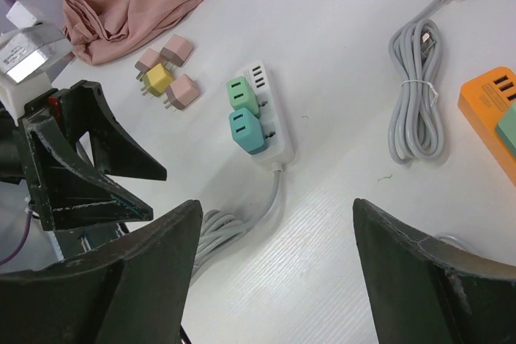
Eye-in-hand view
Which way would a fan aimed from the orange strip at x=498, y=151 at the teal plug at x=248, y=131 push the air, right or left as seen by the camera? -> left
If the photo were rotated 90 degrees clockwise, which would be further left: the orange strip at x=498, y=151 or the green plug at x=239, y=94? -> the orange strip
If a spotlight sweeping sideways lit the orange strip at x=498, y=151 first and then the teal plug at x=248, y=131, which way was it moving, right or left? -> left
